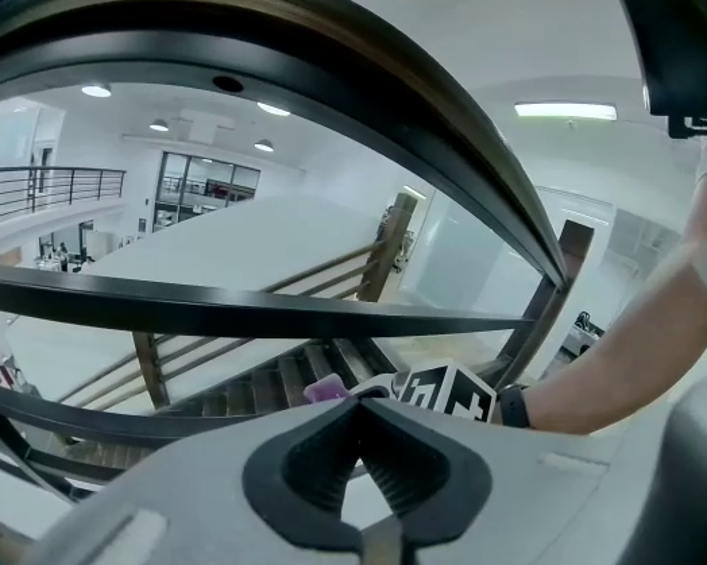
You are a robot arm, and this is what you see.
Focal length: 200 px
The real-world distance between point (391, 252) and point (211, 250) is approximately 1.50 m.
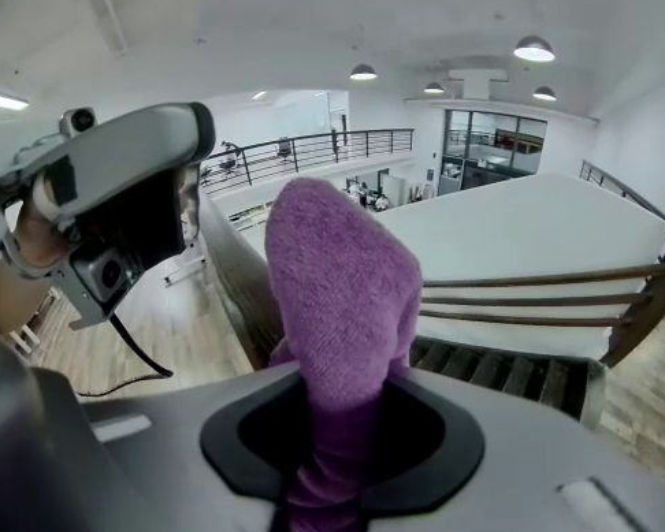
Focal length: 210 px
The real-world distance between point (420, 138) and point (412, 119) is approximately 0.82 m.
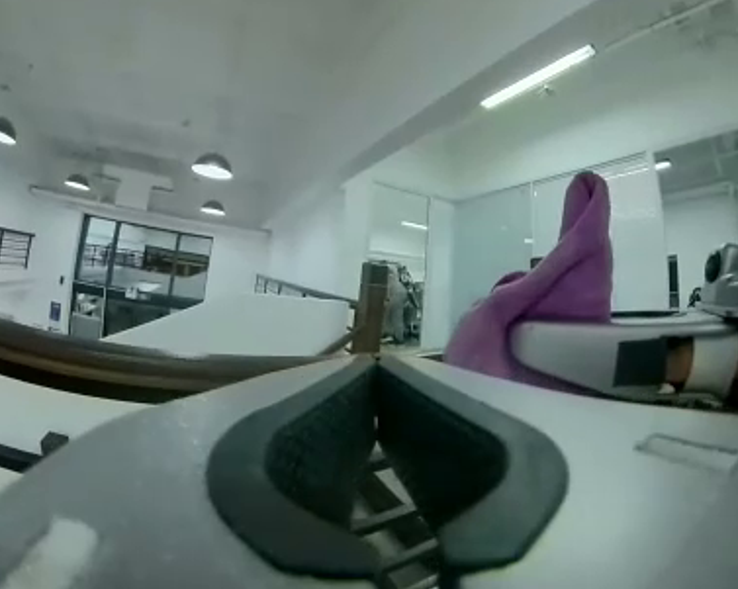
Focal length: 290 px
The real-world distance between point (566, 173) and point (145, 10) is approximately 4.81 m.
